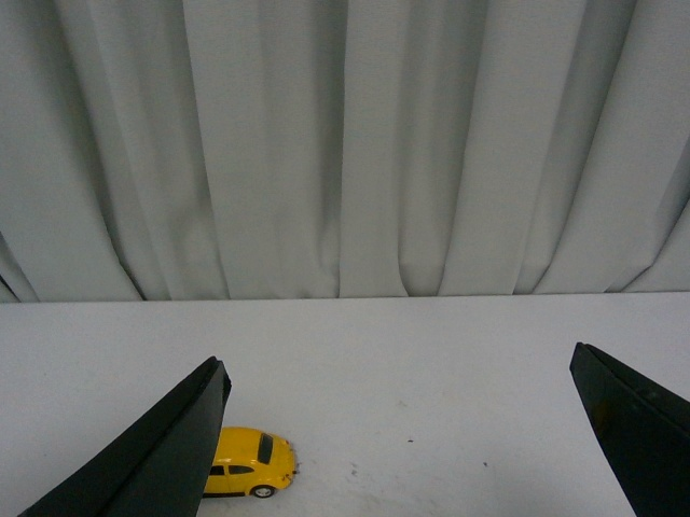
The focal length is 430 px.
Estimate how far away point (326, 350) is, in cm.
48.7
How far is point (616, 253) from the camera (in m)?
0.51
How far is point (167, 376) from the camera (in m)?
0.46
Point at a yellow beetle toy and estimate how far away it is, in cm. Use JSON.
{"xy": [250, 463], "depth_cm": 32.4}
